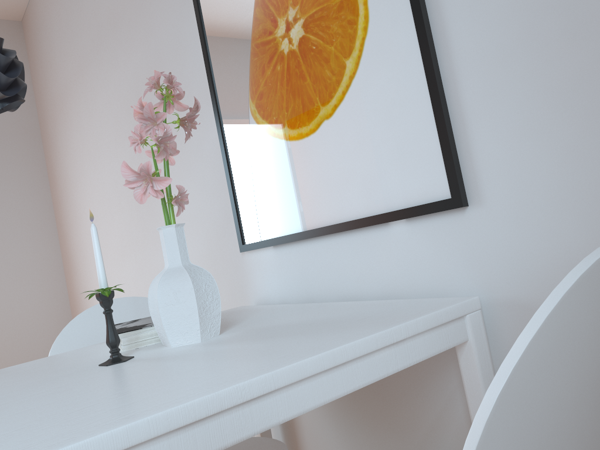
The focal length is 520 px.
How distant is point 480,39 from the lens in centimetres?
90

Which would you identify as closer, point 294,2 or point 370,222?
point 370,222

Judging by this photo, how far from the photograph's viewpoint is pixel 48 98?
321 cm

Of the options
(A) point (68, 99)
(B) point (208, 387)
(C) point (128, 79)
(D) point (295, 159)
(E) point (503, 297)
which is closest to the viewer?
(B) point (208, 387)

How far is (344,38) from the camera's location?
1.14 m

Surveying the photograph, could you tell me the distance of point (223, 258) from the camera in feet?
5.60

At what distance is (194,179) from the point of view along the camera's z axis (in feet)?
5.92

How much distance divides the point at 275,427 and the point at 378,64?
43.3 inches

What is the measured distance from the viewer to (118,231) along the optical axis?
248 cm

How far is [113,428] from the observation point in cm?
54

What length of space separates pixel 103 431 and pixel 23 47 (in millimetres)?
3615

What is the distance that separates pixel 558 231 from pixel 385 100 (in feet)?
1.39

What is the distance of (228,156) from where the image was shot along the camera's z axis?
1584mm

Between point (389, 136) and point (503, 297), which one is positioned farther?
point (389, 136)

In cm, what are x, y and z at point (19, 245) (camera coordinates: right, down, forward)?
(-168, 16, 329)

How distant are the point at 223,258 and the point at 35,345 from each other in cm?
217

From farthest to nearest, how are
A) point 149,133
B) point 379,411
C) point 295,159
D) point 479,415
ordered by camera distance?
point 295,159, point 379,411, point 149,133, point 479,415

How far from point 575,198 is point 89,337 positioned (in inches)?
48.0

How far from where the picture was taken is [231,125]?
1552mm

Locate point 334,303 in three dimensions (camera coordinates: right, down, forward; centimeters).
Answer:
(12, 20, 121)

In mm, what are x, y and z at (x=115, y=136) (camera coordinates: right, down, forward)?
(-772, -376, 2369)

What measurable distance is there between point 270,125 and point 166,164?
399 millimetres

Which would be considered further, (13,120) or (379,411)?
(13,120)
